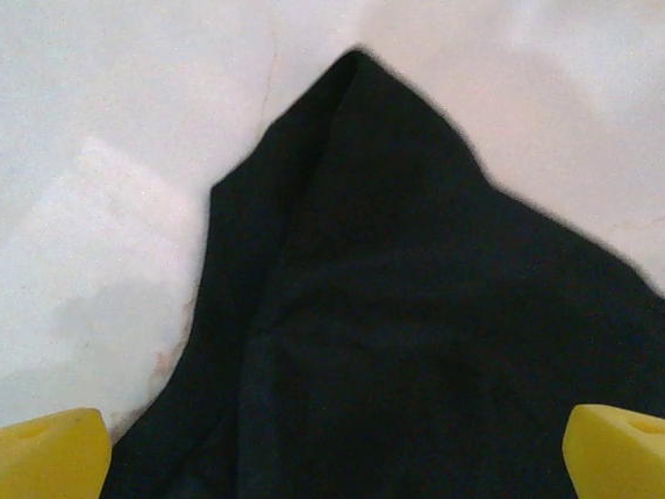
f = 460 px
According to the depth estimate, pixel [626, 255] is ten inches from the camera.
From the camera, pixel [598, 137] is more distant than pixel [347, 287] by three inches.
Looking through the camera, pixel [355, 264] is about seven inches away.
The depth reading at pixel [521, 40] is nine inches.
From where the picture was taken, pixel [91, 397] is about five inches away.
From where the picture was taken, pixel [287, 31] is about seven inches away.
